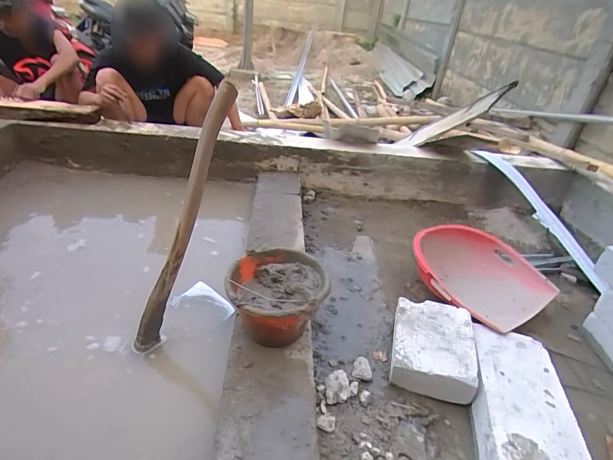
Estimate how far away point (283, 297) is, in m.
0.80
